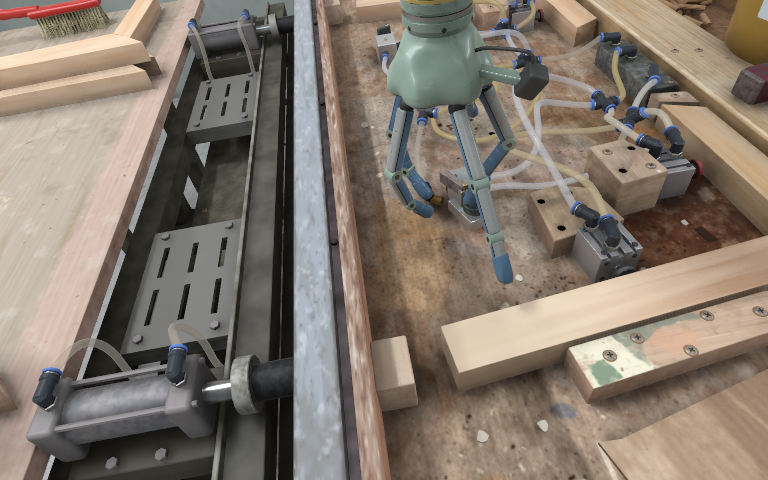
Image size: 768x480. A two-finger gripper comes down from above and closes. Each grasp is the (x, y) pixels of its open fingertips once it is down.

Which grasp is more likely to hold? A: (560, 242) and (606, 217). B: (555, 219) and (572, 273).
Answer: A

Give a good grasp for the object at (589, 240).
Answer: [[562, 219], [635, 260]]

